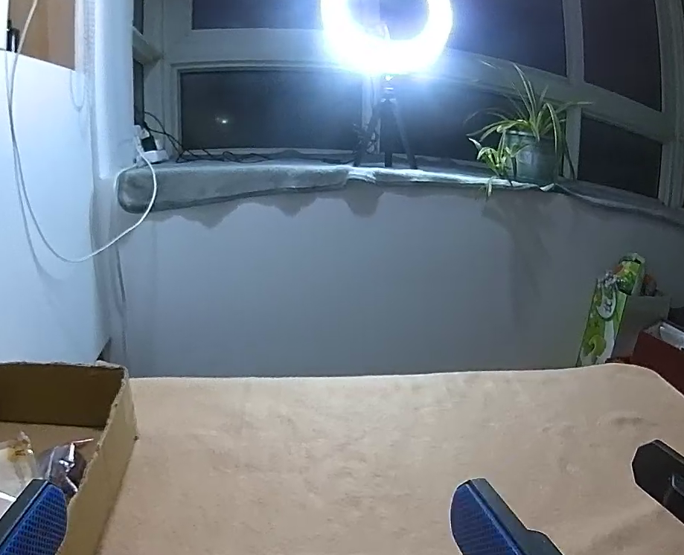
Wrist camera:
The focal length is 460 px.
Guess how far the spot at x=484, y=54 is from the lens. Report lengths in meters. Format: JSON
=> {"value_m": 1.558}
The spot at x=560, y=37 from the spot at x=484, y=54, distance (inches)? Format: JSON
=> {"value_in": 16.5}
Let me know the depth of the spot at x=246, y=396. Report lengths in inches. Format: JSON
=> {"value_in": 16.7}
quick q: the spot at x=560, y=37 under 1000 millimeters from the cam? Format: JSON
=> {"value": false}
